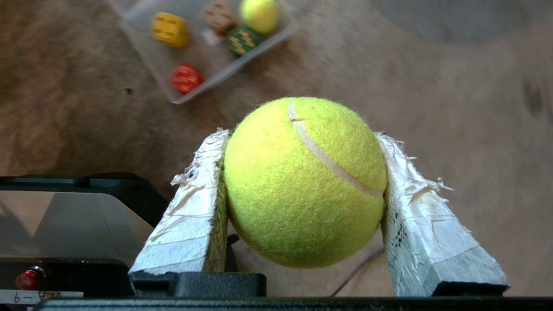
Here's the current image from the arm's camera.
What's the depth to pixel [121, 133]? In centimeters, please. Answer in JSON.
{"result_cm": 59.5}
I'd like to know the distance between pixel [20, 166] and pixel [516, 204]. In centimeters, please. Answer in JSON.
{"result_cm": 111.8}
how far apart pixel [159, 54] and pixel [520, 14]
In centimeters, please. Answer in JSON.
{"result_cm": 75.5}
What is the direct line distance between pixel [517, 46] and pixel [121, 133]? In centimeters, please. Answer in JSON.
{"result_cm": 86.6}
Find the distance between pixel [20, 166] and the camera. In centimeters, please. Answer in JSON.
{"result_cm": 60.7}
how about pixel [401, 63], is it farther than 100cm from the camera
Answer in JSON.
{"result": false}
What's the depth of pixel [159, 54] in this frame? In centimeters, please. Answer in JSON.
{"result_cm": 56.7}
